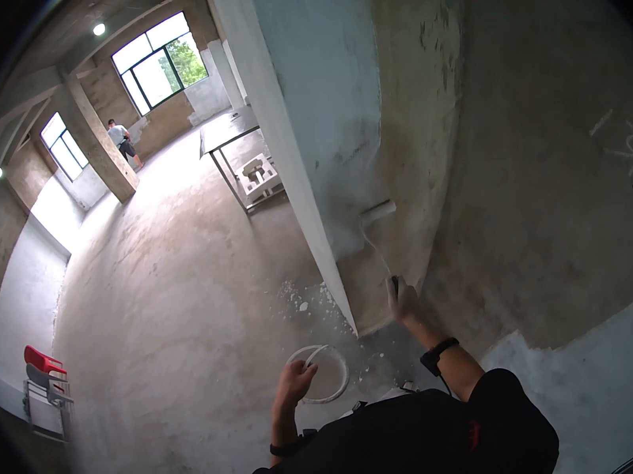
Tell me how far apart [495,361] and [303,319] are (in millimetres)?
1296

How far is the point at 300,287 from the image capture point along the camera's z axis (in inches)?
71.68

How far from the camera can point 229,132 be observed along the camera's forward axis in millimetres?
2045

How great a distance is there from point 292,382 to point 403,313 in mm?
318

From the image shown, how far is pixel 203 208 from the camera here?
9.127ft

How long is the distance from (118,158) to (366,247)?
17.776 feet

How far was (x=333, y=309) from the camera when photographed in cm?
166.5

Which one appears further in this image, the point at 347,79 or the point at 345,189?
the point at 345,189

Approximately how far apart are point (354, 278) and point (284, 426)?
0.556 m

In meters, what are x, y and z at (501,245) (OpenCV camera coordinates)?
(0.554, 0.017, 0.575)

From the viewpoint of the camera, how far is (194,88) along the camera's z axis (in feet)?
16.192

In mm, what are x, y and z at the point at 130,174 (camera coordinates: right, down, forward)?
(-3918, -1361, 3884)

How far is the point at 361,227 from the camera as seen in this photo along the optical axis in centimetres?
62.5

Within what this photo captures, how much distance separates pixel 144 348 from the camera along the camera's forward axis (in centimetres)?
166.0

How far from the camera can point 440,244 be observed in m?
0.919

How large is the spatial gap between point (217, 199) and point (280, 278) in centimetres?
157.3

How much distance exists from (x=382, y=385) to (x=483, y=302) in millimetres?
870

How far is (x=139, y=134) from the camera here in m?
4.745

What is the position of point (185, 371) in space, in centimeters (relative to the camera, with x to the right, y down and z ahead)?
(-105.0, 103.0, 149.0)

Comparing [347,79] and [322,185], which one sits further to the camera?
[322,185]
